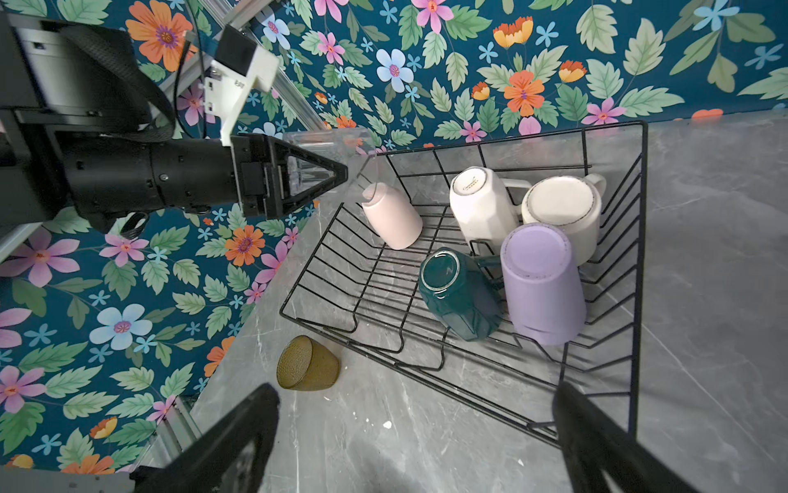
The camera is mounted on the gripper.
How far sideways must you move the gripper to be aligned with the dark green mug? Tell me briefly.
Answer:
Probably 2.2 in to the right.
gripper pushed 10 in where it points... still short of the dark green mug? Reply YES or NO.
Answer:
NO
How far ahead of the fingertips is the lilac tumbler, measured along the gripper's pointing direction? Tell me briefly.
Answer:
Estimated 5.7 in.
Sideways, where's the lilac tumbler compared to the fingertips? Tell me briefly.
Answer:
Just about 5.0 in to the right.
